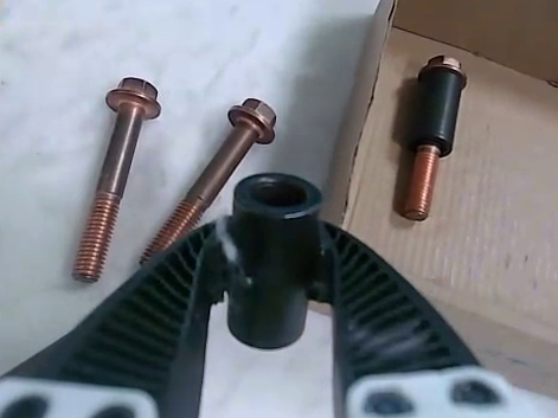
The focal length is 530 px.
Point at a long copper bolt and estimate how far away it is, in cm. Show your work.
Location: (442, 79)
Endpoints: (413, 136), (453, 141)
Span in pixels = √((453 − 413)² + (141 − 136)²) = 40 px
True span ≈ 1.8 cm
Depth = focal length × true span / span in pixels = 530 × 1.8 / 40 = 23.9 cm
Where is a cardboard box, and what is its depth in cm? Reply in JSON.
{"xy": [537, 253], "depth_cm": 24.8}
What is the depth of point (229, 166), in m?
0.219
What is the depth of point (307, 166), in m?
0.241
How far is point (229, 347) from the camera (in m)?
0.194
